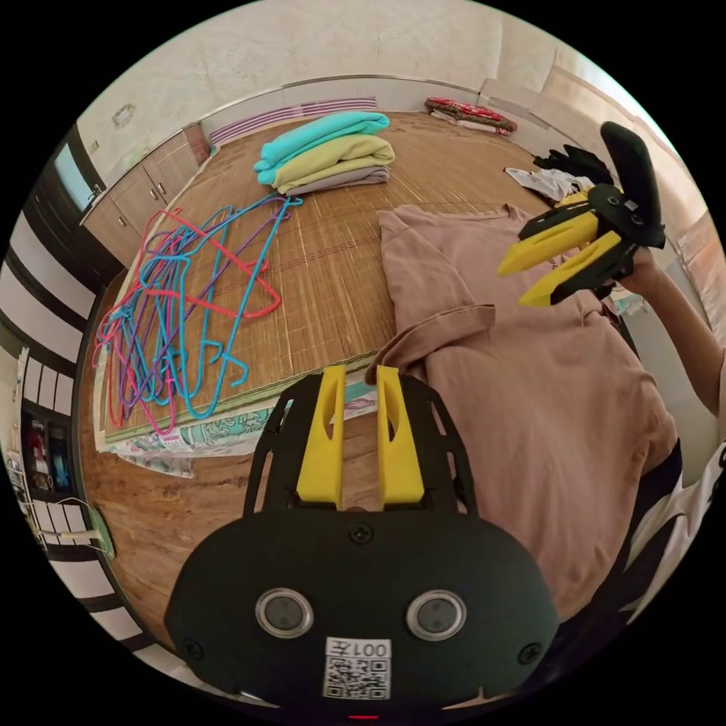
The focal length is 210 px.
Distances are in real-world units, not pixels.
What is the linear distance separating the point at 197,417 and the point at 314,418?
0.555 feet

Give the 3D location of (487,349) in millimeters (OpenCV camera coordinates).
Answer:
(119, -20, 194)

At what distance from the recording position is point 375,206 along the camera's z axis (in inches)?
11.56

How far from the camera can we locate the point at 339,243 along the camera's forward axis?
10.33 inches

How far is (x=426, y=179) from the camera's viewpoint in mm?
339

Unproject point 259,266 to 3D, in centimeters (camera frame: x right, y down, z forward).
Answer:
(-13.9, -13.0, 23.4)

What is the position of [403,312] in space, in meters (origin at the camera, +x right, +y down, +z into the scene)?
(0.034, -0.055, 0.203)

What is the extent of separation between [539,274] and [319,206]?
14.66 inches

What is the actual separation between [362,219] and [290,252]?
0.394ft

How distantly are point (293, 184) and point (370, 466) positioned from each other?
2.433ft

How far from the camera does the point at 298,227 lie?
0.283 meters

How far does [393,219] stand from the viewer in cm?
25.1

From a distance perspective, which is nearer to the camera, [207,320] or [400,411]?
[400,411]

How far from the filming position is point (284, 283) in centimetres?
24.3

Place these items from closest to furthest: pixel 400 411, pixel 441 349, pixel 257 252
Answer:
pixel 400 411 < pixel 441 349 < pixel 257 252

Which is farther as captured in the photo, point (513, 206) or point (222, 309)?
point (513, 206)

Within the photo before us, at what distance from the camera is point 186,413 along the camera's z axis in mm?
192

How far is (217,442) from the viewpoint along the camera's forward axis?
0.219 m

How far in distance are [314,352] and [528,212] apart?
550 millimetres

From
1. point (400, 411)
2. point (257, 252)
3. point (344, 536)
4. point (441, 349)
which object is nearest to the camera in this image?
point (344, 536)

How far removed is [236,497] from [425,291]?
887mm

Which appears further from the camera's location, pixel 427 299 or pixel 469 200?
pixel 469 200

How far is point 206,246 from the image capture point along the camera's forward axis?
0.288 m
